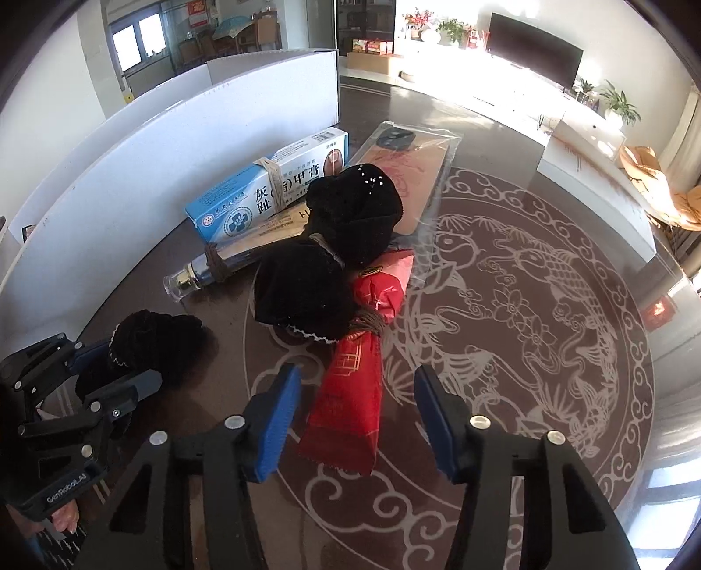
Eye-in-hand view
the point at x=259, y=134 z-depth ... 0.21 m.
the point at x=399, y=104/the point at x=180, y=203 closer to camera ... The point at x=180, y=203.
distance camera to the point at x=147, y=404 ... 0.13 m.
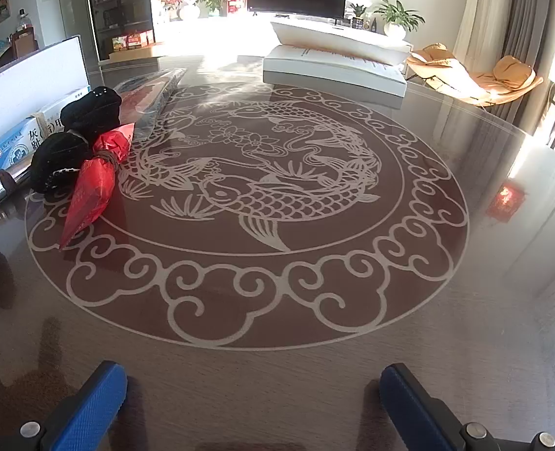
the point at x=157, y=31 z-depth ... 2.48 m.
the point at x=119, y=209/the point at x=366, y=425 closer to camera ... The point at x=366, y=425.
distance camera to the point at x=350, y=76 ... 0.39 m.
